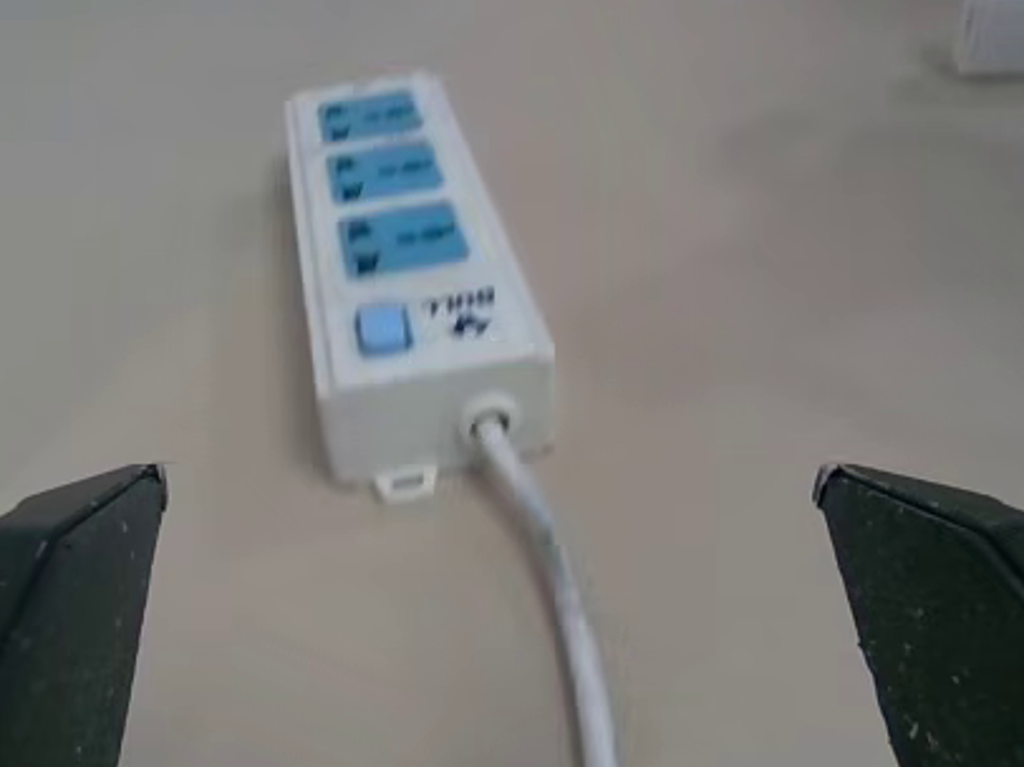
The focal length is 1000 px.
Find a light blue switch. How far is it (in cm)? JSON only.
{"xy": [379, 321], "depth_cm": 23.5}
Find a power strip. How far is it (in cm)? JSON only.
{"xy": [430, 341], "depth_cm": 23.2}
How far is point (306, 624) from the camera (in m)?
0.22
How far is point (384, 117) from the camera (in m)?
0.32
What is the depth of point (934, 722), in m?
0.08
